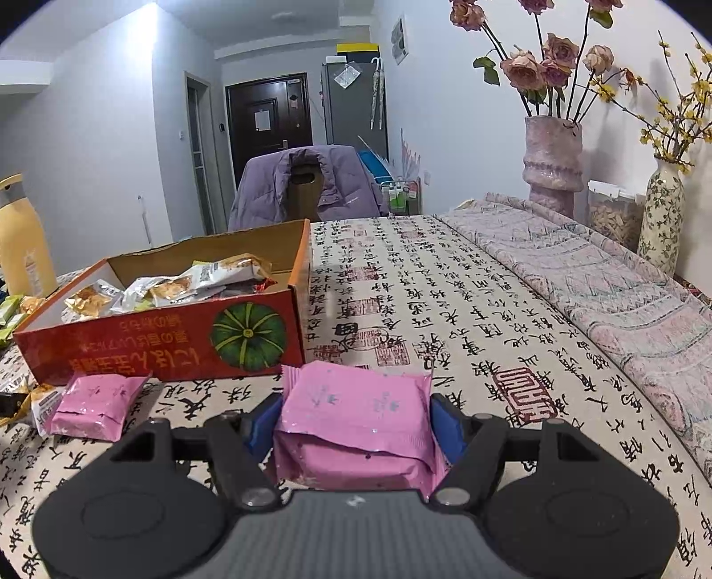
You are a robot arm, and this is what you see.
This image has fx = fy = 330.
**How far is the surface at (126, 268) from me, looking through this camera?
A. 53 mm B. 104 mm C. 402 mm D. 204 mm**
C.

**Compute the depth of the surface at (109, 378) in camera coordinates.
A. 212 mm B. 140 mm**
A.

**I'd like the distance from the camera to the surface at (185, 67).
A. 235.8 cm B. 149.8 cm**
A.

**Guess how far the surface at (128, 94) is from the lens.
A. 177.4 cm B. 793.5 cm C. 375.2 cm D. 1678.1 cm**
A.

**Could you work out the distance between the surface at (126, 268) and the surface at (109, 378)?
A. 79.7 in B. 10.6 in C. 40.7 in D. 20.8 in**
B.

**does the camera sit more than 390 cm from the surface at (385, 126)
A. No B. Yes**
A.

